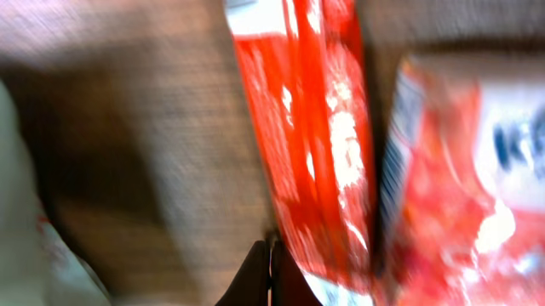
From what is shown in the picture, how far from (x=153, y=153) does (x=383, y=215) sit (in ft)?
0.223

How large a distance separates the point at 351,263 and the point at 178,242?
2.34 inches

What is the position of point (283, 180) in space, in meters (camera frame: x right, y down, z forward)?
(0.004, 0.008, 0.074)

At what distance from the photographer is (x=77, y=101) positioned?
7.3 centimetres

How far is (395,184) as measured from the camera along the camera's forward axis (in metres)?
0.069

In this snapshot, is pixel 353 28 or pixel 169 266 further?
pixel 169 266

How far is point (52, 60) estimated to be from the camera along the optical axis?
6.7cm

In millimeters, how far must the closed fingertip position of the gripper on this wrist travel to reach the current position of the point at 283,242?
10

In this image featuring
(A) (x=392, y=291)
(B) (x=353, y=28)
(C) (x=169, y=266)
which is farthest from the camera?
(C) (x=169, y=266)

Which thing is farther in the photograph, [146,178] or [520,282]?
[146,178]

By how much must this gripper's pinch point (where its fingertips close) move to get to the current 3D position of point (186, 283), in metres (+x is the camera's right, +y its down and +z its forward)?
(-0.033, 0.018, 0.015)

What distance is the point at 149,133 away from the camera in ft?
0.254

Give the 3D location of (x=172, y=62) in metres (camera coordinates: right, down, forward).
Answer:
(-0.024, -0.022, 0.068)

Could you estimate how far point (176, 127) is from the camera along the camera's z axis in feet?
0.252

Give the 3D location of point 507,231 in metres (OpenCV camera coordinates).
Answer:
(0.051, 0.017, 0.059)

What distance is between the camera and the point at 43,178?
0.277 ft

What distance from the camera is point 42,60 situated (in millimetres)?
67

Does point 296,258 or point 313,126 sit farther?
point 296,258

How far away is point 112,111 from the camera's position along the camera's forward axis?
2.91 inches

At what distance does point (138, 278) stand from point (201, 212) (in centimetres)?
4.5

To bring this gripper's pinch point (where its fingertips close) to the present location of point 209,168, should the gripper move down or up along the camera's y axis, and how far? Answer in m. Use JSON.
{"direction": "up", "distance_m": 0.030}

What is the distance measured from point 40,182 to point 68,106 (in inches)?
1.19

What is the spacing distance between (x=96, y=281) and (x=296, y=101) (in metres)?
0.105

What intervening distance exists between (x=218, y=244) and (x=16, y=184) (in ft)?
0.202

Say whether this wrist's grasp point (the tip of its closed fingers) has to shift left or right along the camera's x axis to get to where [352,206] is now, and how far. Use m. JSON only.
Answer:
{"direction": "right", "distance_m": 0.023}

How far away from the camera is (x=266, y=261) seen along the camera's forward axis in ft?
0.255

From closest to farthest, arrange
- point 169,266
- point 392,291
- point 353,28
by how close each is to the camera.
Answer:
point 353,28
point 392,291
point 169,266
